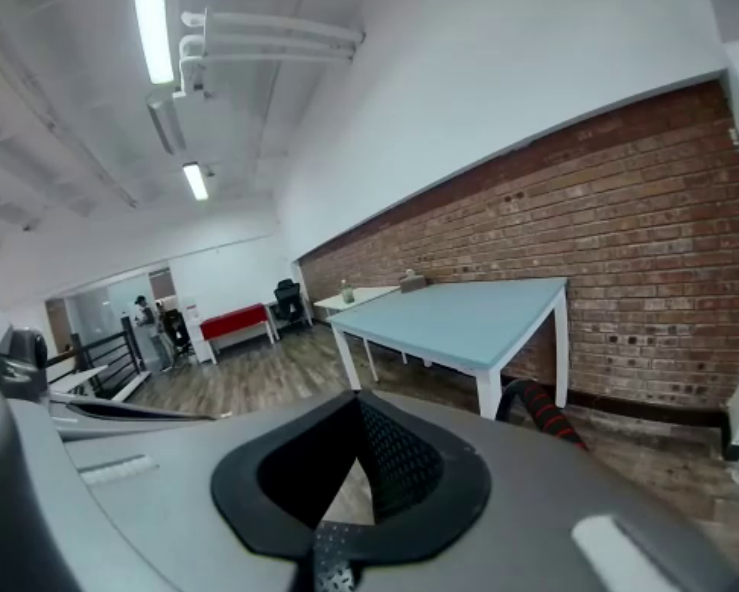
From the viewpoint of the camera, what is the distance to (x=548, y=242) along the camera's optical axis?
3.054 feet

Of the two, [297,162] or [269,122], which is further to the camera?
[297,162]

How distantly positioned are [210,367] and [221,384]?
39.21 inches

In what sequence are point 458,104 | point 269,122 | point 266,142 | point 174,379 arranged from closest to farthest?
point 458,104, point 269,122, point 266,142, point 174,379

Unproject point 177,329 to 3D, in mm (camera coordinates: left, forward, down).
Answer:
(4144, 4029, 786)

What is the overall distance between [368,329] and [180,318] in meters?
5.075

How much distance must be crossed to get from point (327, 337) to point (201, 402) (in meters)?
1.987

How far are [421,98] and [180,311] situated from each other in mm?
5501

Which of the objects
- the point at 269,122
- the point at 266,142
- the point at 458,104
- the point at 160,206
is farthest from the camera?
the point at 160,206

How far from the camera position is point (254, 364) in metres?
3.045

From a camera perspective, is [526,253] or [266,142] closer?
[526,253]

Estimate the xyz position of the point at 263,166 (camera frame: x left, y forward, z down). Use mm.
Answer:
(1782, 3288, -2175)

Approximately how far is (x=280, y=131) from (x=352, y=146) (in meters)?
1.557

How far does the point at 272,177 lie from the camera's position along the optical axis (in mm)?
3748

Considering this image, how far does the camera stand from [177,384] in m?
2.724

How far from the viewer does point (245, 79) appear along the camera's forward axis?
1470 mm

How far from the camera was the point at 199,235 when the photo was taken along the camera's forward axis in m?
3.710

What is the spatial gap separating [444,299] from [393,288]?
2.581 ft

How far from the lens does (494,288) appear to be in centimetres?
111.0

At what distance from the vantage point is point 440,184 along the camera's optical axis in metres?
1.341

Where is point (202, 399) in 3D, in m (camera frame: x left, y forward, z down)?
(1.911, 2.177, 1.232)

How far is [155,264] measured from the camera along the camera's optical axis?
3.310 meters

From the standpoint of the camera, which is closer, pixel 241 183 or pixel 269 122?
pixel 269 122
